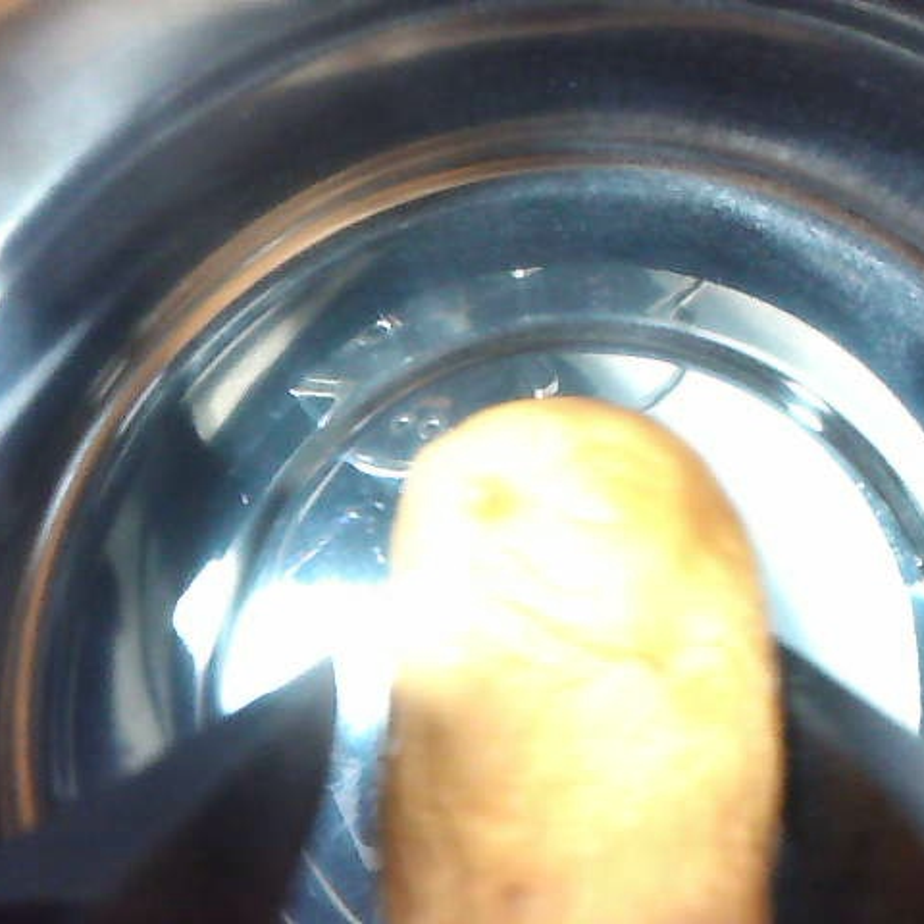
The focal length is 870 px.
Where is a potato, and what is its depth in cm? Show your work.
Location: (580, 657)
Edges: (393, 661), (774, 661)
Size in pixels = 774 - 393 = 381 px
Real size ≈ 4.4 cm
Depth = focal length * real size / size in pixels = 870 * 4.4 / 381 = 10.0 cm
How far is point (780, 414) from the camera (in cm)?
15.3
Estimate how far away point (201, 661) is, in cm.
15.1
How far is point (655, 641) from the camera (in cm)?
9.4
